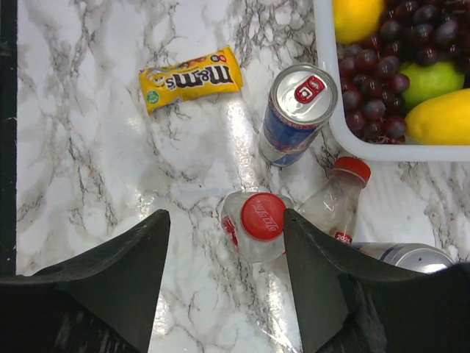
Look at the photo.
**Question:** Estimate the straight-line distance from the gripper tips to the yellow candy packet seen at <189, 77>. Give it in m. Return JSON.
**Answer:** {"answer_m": 0.240}

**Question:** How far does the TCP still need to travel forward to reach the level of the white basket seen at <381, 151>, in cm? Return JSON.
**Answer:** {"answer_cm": 8.9}

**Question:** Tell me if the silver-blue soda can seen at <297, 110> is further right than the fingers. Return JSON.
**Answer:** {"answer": true}

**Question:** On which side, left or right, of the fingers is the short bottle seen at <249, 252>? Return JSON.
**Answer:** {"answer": "right"}

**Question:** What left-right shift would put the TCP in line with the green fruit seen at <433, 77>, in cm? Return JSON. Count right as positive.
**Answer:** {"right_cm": 20.3}

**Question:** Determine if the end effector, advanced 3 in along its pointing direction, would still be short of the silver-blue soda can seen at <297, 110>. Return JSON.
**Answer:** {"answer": true}

